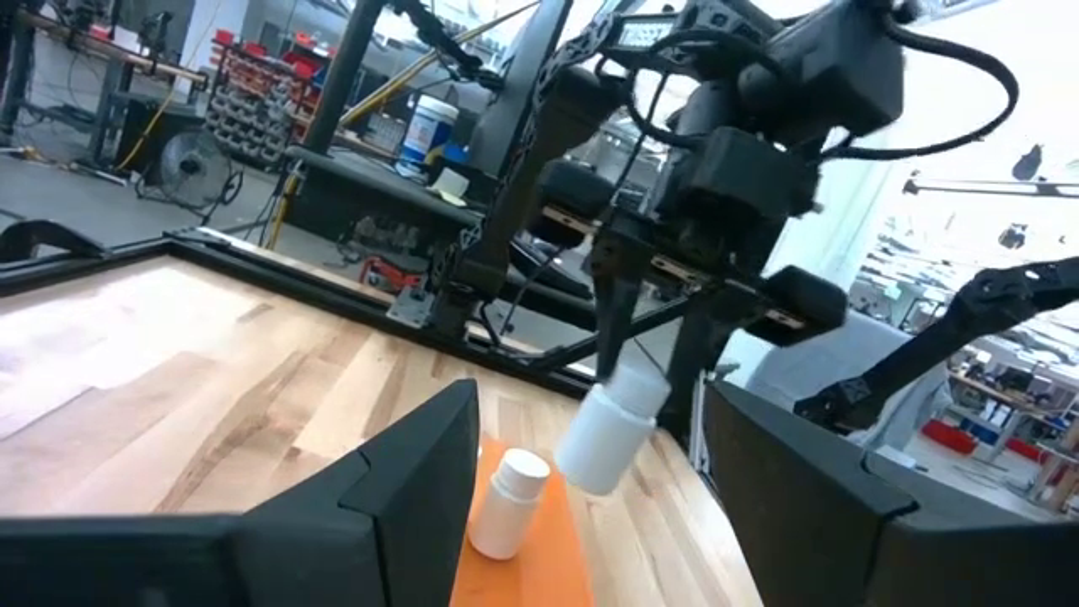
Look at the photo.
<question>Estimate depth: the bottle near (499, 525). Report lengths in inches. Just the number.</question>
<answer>15.5</answer>
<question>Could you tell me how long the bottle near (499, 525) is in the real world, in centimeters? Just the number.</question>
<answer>7.9</answer>
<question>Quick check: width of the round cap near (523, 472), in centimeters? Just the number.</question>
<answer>3.4</answer>
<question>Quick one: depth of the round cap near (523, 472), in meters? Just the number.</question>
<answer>0.393</answer>
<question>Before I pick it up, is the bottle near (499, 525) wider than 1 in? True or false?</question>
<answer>True</answer>
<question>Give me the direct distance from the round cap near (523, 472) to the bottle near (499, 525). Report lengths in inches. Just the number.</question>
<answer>1.7</answer>
